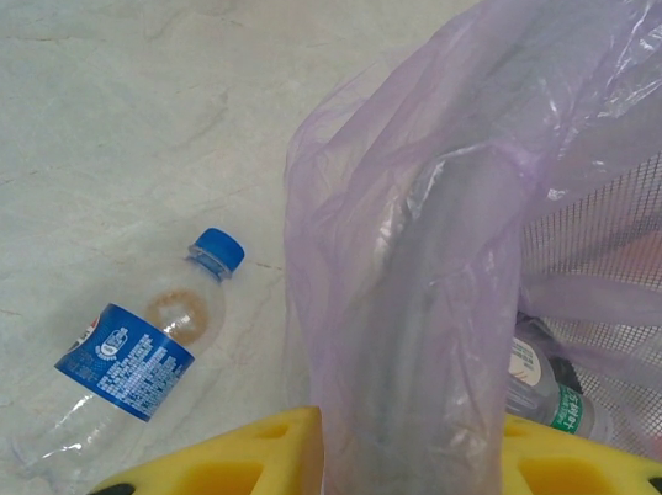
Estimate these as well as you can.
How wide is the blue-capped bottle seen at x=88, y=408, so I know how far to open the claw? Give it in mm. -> 54
